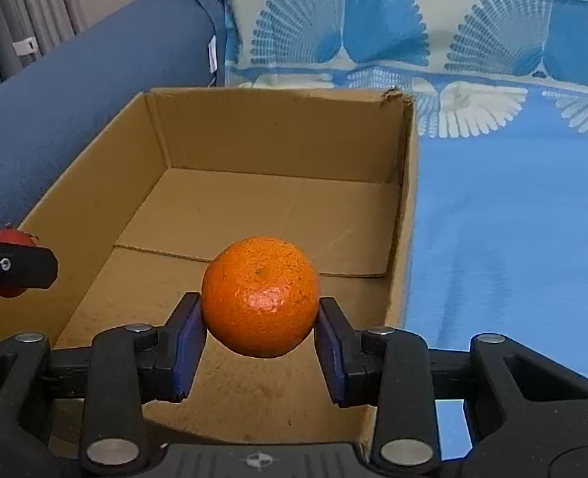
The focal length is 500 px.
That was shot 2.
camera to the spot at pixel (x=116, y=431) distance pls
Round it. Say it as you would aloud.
six centimetres
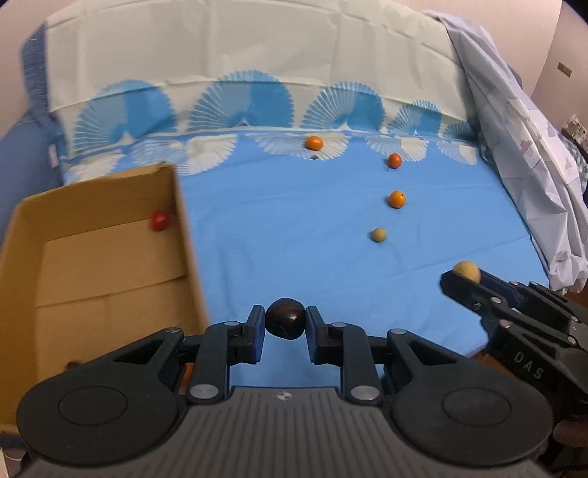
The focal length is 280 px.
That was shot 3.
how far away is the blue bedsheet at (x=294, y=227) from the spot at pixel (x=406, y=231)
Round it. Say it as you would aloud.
twenty-four centimetres
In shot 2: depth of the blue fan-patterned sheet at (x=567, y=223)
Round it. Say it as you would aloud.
forty-six centimetres
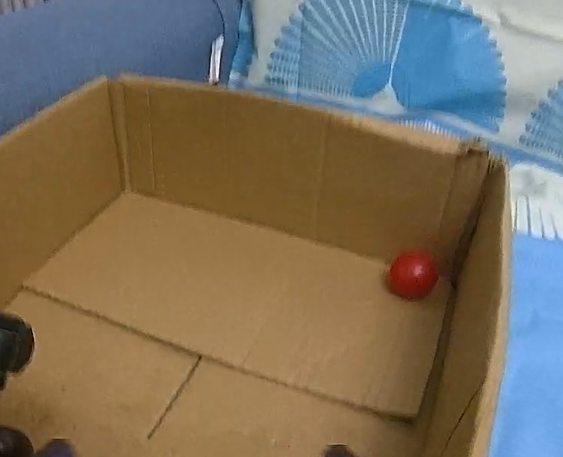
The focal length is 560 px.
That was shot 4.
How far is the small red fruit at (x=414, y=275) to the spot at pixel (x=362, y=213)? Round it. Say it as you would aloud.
six centimetres
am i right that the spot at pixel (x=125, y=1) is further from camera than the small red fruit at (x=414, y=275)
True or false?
true
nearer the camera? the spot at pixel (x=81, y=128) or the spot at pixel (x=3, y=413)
the spot at pixel (x=3, y=413)
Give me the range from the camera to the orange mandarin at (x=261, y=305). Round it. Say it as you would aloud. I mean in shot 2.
thirteen centimetres
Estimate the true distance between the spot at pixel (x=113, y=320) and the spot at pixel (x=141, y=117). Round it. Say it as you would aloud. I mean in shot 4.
sixteen centimetres
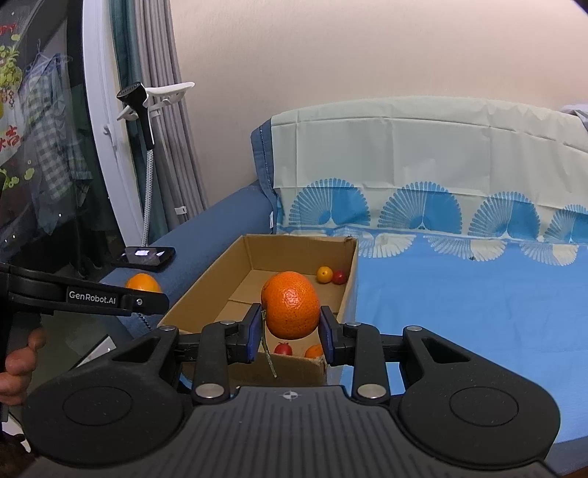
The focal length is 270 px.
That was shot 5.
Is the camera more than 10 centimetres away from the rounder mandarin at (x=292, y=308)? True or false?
true
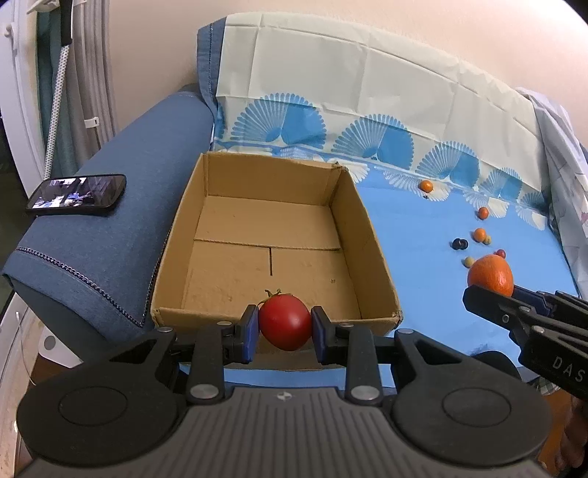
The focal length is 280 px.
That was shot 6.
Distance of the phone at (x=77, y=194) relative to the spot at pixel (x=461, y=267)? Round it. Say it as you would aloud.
seventy-six centimetres
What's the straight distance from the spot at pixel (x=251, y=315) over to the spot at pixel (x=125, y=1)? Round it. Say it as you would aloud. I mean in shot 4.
thirty-nine centimetres
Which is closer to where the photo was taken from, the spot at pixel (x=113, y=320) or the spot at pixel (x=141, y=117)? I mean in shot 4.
the spot at pixel (x=113, y=320)
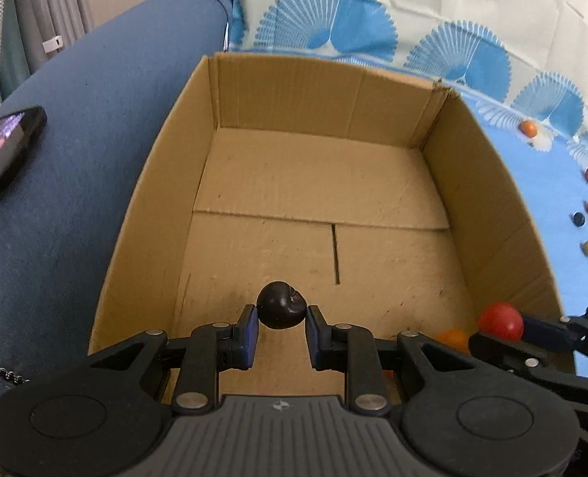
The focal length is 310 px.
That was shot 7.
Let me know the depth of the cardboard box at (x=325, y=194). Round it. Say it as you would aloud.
thirty-one centimetres
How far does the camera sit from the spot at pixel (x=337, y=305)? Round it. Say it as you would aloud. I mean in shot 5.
fifty-five centimetres
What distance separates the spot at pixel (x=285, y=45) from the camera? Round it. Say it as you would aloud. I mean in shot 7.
fifty centimetres
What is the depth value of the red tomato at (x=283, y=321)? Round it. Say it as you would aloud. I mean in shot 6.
fourteen centimetres
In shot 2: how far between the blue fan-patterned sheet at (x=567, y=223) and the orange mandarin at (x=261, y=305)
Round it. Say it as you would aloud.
forty-four centimetres
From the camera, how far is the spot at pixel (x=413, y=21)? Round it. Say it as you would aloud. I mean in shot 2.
sixty-five centimetres
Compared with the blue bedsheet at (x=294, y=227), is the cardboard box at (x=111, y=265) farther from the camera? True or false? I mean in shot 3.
false
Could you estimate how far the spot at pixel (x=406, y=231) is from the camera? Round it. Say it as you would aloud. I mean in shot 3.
fifty-three centimetres
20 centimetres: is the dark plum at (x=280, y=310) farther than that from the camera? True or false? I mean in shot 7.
false
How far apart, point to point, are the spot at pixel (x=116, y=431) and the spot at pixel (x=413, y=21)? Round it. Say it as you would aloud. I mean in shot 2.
seventy centimetres
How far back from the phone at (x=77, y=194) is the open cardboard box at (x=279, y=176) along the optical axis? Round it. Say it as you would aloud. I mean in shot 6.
twenty-four centimetres
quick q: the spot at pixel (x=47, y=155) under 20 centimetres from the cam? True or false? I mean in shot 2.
false
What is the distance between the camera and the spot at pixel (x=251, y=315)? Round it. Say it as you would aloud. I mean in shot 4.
thirty-five centimetres
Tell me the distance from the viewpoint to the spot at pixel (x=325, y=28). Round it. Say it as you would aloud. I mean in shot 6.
fifty-seven centimetres
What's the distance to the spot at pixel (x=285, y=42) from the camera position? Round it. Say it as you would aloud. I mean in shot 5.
eighty-five centimetres
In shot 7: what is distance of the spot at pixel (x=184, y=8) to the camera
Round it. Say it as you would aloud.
thirty-five centimetres
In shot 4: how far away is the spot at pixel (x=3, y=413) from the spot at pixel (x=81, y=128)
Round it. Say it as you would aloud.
twenty-one centimetres
